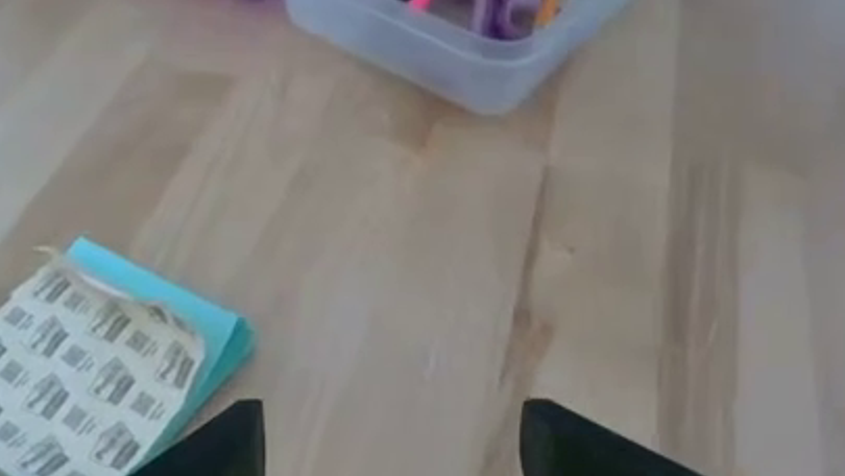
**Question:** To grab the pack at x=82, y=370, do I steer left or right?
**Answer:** left

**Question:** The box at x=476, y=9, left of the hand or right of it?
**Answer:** right

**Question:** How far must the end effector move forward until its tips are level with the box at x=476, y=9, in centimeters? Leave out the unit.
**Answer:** 23.9

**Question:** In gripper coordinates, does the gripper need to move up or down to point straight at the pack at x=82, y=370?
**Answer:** down

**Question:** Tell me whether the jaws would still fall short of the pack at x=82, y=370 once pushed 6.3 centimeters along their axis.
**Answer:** Yes

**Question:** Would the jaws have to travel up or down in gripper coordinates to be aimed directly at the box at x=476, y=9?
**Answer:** up

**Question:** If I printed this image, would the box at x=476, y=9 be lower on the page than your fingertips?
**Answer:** No

